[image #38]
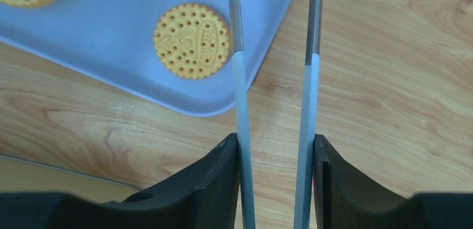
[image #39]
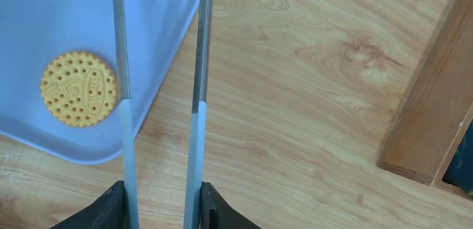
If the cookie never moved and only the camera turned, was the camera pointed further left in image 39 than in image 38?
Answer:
no
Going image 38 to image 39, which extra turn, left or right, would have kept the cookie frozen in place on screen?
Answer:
left
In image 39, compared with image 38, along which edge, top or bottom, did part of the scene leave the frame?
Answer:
bottom
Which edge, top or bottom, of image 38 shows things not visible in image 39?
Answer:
bottom
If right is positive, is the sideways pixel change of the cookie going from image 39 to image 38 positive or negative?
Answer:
positive
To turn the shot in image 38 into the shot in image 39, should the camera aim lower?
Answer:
no
